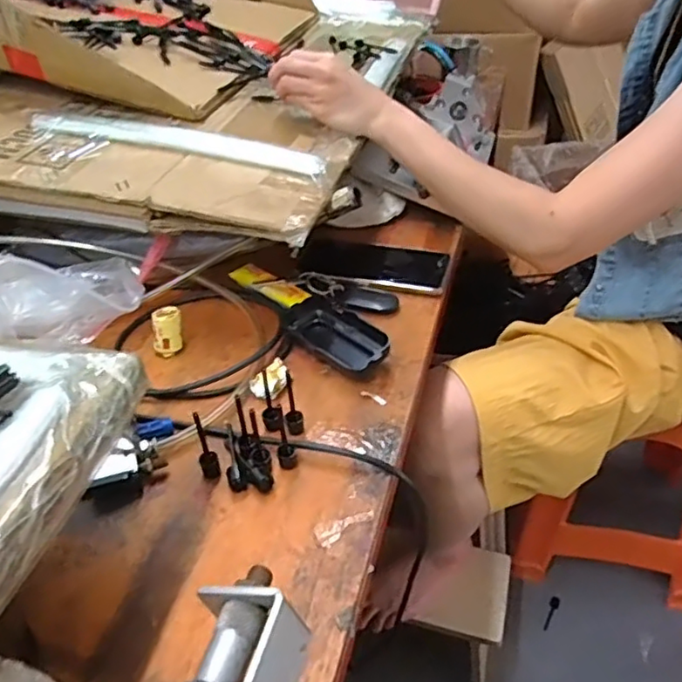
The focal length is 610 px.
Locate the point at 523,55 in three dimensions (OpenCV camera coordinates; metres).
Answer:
(0.579, -0.906, 1.935)

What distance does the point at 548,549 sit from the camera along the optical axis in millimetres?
1095

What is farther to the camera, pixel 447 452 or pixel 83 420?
pixel 447 452

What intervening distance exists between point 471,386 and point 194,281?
31.5 centimetres

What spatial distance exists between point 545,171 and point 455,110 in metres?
0.771

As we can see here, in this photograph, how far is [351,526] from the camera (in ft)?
1.393

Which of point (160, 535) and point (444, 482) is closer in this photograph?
point (160, 535)

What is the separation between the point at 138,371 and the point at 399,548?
0.659 metres

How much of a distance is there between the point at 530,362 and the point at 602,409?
9.0cm

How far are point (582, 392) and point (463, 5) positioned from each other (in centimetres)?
165.1

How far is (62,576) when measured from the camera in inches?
16.12

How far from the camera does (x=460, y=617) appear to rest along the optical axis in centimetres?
89.7

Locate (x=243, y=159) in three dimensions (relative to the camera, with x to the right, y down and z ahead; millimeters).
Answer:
(-97, -182, 611)

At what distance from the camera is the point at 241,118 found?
0.692m

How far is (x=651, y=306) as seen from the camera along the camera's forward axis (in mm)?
687

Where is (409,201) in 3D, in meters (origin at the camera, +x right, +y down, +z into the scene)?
(0.086, -0.175, 0.767)

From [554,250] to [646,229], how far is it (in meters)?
0.159

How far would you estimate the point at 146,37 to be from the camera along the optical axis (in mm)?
782

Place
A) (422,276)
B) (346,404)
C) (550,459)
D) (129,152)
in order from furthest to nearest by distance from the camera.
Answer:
(422,276) → (550,459) → (129,152) → (346,404)

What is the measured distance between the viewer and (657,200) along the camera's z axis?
596mm

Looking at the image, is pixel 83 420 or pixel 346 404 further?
pixel 346 404

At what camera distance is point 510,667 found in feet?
3.341

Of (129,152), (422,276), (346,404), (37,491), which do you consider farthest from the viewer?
(422,276)
